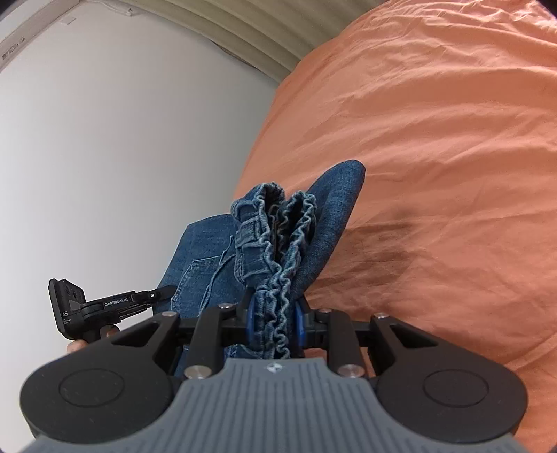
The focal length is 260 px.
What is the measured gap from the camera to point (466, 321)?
160 millimetres

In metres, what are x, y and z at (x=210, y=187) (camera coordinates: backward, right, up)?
(-1.124, -0.303, 0.215)

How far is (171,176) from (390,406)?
1.14 meters

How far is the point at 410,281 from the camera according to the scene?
222mm

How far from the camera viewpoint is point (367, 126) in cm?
37.3

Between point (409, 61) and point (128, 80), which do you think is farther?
point (128, 80)

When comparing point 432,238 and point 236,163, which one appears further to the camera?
point 236,163

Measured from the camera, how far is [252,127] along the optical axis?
50.42 inches

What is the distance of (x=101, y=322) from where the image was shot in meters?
0.26

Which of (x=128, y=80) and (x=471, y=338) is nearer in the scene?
(x=471, y=338)

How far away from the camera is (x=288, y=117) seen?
0.66 m

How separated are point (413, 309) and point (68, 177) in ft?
3.91

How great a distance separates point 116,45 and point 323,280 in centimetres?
154.7

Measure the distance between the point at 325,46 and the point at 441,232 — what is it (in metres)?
0.85

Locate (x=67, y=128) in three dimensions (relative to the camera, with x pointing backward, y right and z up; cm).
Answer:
(-78.8, -93.3, 47.6)

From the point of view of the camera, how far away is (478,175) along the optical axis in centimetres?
19.8

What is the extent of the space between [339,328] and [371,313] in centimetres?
17.8

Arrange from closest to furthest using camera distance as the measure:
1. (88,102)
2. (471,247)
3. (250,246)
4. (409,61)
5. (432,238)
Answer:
1. (250,246)
2. (471,247)
3. (432,238)
4. (409,61)
5. (88,102)

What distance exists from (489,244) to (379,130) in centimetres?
24.0

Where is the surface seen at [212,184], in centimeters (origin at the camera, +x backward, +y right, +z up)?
(-113.0, -29.6, 22.8)

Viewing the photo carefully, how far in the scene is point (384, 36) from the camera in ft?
1.45

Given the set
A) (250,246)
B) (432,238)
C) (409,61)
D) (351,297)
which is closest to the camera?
(250,246)

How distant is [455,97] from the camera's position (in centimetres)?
24.2
